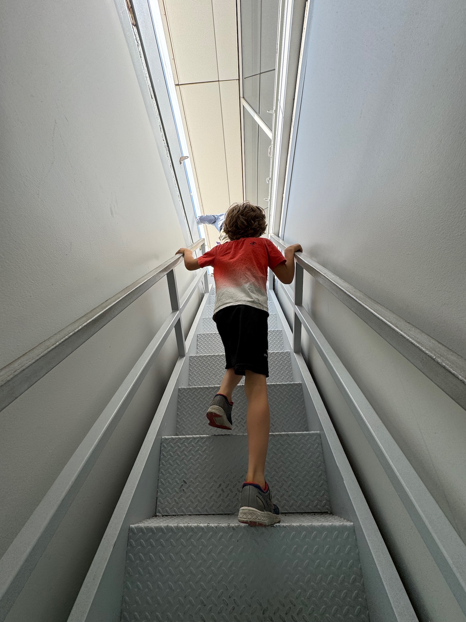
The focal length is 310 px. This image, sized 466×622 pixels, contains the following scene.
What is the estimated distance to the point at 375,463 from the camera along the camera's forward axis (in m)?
1.03

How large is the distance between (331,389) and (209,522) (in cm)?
81

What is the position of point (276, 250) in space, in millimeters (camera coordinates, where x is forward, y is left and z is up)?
(1712, -244, 336)

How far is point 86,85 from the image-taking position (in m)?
1.28

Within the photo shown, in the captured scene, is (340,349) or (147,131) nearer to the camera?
(340,349)

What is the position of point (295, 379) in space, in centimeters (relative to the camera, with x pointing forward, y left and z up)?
(205, -42, -46)

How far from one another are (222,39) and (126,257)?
10.9 feet

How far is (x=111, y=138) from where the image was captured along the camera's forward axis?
150cm

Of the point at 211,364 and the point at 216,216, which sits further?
the point at 216,216

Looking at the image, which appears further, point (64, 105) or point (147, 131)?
point (147, 131)

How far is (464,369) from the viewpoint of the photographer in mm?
519

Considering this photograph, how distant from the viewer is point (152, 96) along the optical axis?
2.42 metres

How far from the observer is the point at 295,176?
247cm

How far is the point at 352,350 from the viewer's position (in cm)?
126

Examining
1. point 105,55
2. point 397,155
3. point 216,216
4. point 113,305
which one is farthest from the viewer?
point 216,216

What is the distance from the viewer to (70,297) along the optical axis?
1.00 metres

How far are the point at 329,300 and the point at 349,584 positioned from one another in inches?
43.8

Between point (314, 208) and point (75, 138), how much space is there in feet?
4.33

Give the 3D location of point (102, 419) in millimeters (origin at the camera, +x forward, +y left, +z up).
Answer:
(982, 420, -348)

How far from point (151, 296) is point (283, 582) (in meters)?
1.47

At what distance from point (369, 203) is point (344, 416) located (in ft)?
2.88

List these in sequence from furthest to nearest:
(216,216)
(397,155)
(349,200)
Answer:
(216,216), (349,200), (397,155)

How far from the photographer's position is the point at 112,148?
1.50 metres
